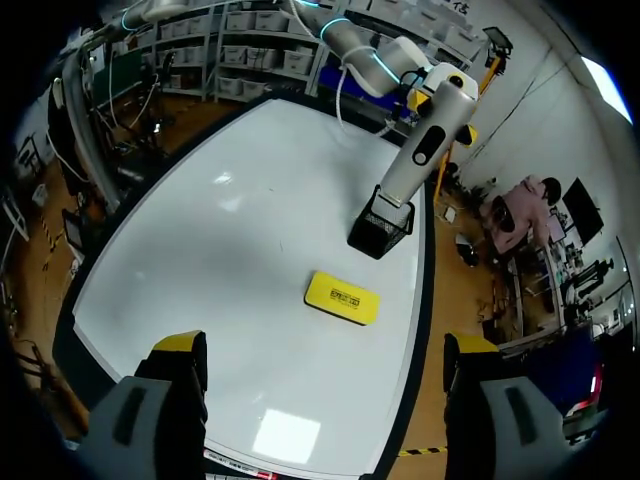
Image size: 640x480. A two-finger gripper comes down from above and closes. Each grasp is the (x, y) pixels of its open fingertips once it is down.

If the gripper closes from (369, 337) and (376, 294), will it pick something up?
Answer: No

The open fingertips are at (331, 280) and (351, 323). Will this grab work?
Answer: No

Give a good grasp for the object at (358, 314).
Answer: [[324, 323], [339, 274]]

